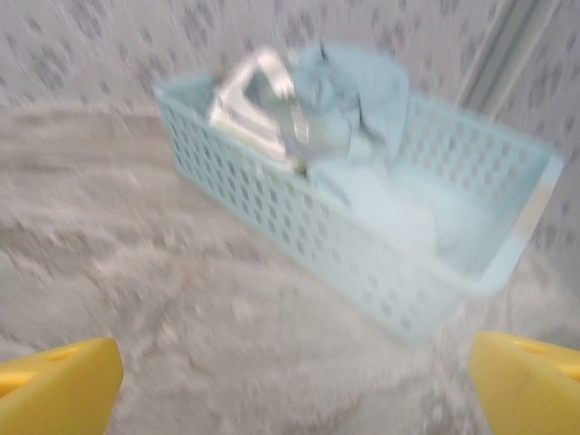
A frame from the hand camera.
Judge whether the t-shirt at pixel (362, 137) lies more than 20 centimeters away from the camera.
Yes
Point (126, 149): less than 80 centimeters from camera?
Yes
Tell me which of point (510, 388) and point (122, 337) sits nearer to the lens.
Point (510, 388)
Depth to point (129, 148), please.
37.1 centimeters
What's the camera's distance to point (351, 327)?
24.7 centimeters
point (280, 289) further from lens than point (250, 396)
Yes
